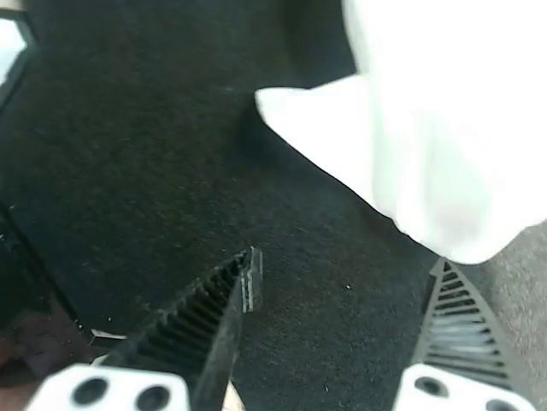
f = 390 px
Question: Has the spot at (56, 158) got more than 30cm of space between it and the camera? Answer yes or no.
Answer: No

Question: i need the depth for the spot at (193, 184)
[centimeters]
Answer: The camera is separated from the spot at (193, 184) by 18.7cm.

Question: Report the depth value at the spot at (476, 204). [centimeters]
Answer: Along the camera's viewing axis, the spot at (476, 204) is 18.2cm out.

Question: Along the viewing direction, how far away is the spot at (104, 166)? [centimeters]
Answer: The depth of the spot at (104, 166) is 18.1cm.

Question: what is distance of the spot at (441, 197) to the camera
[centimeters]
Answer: The picture puts the spot at (441, 197) at a depth of 18.3cm.

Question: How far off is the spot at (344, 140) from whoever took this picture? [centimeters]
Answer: The distance from the camera to the spot at (344, 140) comes out to 18.0cm.

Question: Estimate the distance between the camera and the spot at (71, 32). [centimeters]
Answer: The camera sees the spot at (71, 32) at a depth of 16.3cm.

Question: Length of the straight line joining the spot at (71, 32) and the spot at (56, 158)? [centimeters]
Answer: Measured point to point, the spot at (71, 32) and the spot at (56, 158) are 5.6cm apart.

